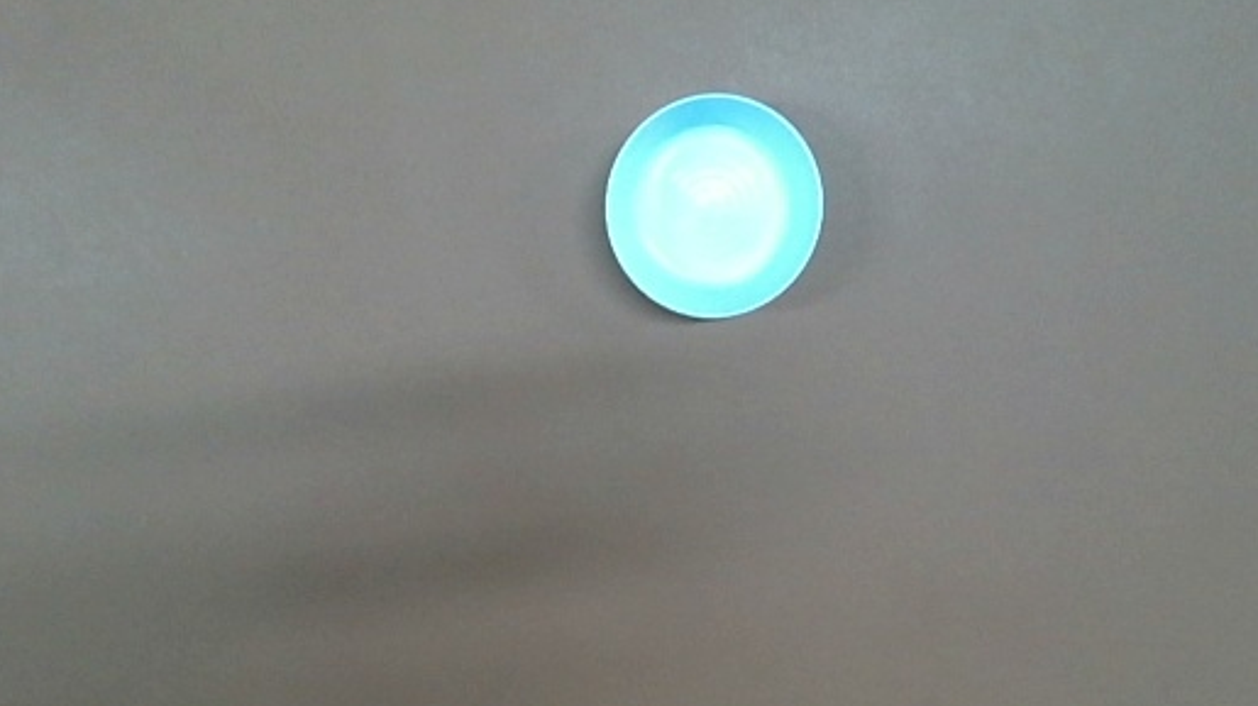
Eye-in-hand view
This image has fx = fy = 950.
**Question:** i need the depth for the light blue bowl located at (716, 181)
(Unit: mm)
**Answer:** The camera is separated from the light blue bowl located at (716, 181) by 550 millimetres.

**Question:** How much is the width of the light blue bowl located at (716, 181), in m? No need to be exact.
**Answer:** The true width of the light blue bowl located at (716, 181) is 0.12 metres.

